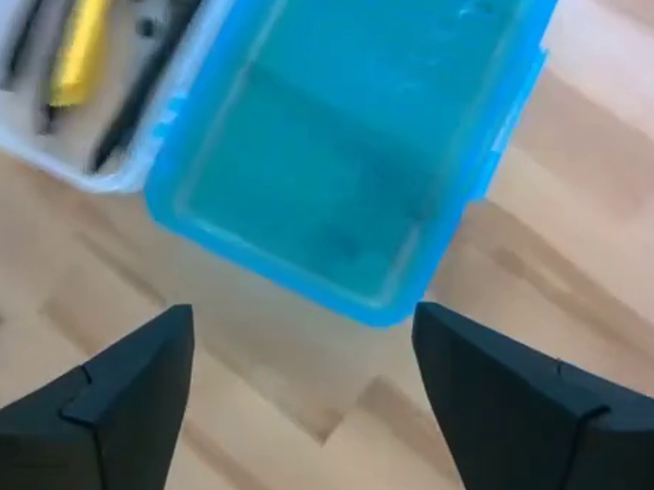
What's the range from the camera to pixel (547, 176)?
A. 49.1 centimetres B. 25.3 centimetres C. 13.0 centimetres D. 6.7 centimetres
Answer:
B
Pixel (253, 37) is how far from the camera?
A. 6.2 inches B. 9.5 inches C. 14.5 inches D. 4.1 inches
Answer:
B
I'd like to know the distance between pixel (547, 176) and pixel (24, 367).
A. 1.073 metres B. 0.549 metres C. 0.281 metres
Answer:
C
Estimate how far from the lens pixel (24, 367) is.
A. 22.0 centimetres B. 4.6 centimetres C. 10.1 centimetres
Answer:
A
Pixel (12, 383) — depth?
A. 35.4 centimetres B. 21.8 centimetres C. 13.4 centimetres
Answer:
B
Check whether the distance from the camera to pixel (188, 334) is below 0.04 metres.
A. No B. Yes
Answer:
A
